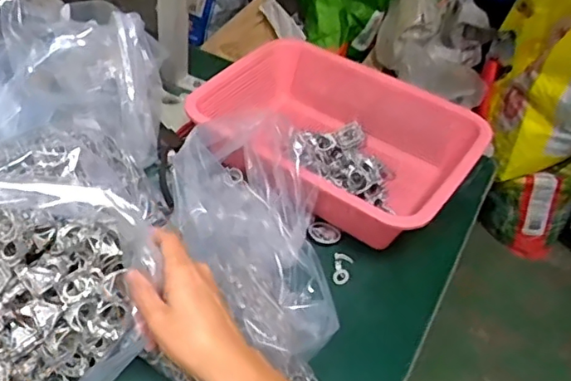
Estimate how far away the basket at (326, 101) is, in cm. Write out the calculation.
Endpoints: (227, 67), (451, 196)
Physical size ≈ 31.0 cm
Apparent size = √((451 − 227)² + (196 − 67)²) = 258 px
Focal length ≈ 570 px
Distance from the camera = focal length × physical size / apparent size = 570 × 31.0 / 258 = 68.5 cm
